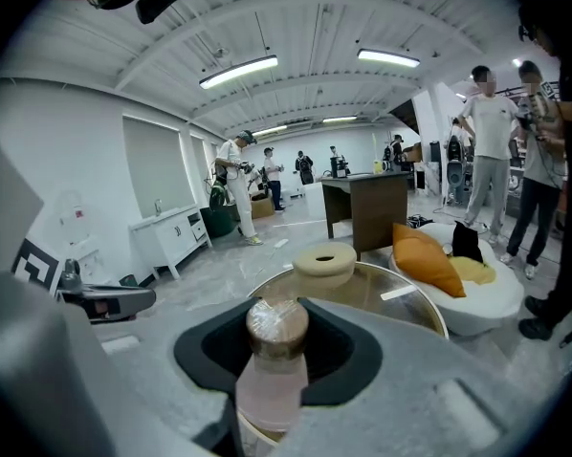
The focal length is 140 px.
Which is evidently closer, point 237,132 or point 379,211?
point 379,211

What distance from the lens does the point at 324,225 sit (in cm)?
229.2

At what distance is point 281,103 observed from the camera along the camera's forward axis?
3.112 m

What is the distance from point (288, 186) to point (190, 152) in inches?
138.14

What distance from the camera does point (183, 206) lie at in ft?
8.371

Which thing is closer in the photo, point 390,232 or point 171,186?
point 390,232

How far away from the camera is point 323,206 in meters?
2.698

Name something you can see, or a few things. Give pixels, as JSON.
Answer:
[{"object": "container", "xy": [273, 363]}]

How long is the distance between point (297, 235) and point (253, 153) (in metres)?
4.249

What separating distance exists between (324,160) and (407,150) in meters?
2.734

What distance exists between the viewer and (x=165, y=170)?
2.113m

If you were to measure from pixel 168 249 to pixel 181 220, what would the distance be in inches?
18.20

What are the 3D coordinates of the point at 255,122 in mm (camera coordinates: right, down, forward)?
(-911, -3266, 3817)

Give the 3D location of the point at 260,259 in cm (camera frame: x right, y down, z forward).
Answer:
(-29.4, 36.2, 164.3)

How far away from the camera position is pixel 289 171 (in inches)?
201.55

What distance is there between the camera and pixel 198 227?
207.3cm

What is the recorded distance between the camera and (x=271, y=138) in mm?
4669

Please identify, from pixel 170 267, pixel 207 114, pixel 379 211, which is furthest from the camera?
pixel 207 114
